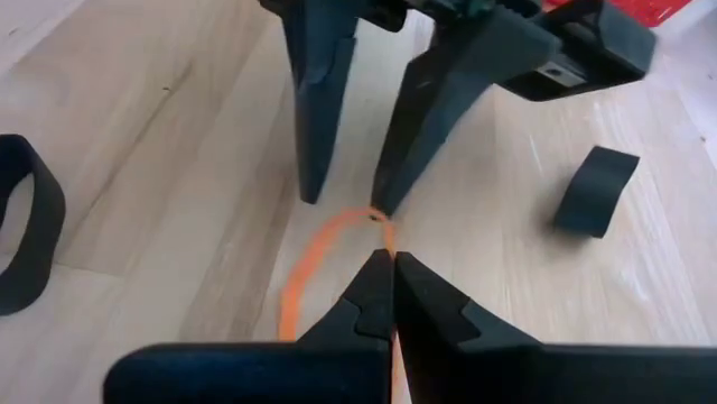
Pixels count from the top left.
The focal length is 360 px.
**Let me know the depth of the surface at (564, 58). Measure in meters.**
It's roughly 0.138m from the lens.

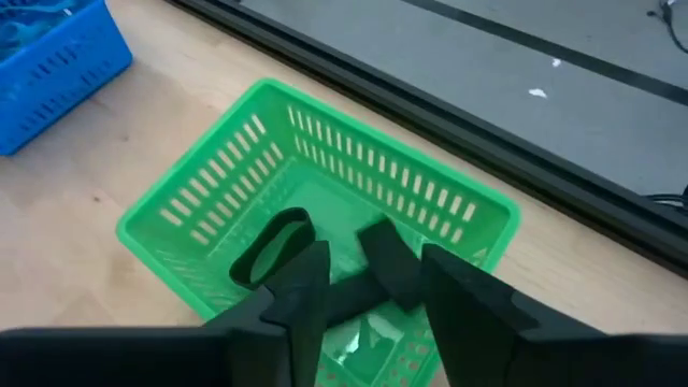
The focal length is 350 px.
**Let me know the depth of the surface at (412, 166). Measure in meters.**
It's roughly 0.168m from the lens.

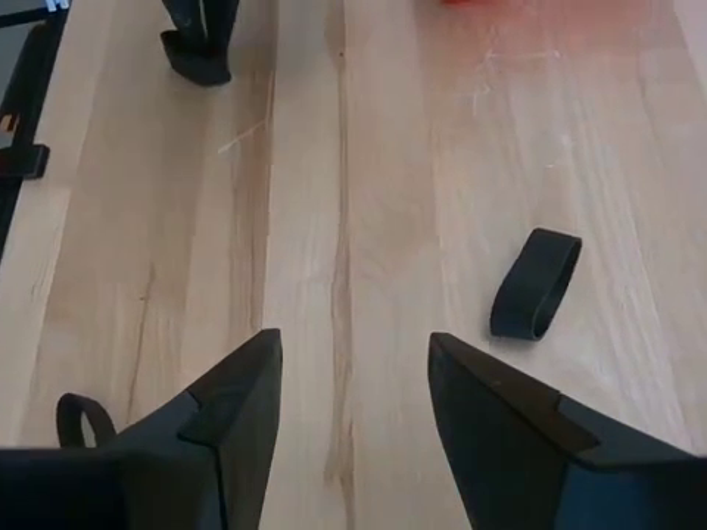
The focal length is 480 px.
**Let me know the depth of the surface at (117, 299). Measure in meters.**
It's roughly 0.269m from the lens.

